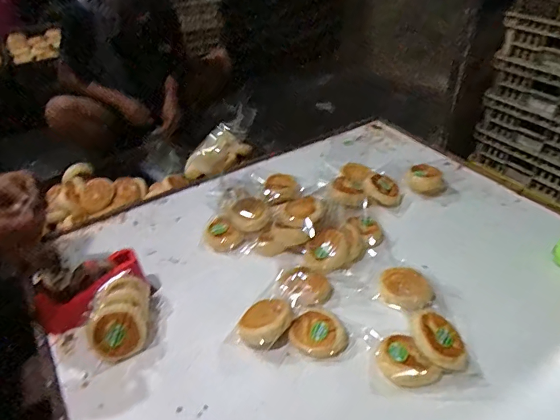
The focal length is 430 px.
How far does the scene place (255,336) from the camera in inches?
30.26

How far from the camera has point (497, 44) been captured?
1.377m

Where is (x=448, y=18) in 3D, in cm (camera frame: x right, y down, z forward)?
(70.5, -80.1, 177.1)

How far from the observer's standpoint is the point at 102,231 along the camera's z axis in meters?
1.078

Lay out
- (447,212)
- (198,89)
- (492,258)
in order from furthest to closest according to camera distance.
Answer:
(198,89), (447,212), (492,258)

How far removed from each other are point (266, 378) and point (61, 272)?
553mm

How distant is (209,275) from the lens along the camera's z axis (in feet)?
3.057

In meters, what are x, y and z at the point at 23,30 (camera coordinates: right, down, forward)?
(-1.347, -0.943, 2.211)

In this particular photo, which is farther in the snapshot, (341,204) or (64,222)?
(64,222)

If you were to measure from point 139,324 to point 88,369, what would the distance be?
0.114 meters

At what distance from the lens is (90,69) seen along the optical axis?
1.505 meters

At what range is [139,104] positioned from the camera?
150.2 centimetres

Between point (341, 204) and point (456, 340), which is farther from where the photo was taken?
point (341, 204)

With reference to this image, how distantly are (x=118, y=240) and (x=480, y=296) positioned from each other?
83.5 cm

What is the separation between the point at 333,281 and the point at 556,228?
0.574 metres

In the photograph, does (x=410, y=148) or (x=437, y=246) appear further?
(x=410, y=148)

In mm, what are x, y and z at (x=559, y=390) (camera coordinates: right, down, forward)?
(461, 298, 725)

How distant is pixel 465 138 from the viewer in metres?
1.527

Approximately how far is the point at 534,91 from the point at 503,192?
37.1cm

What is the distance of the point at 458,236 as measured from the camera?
1044 millimetres

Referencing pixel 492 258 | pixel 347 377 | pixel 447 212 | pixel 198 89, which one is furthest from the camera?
pixel 198 89

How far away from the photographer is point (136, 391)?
0.736 metres

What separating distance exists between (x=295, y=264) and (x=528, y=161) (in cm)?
93.2
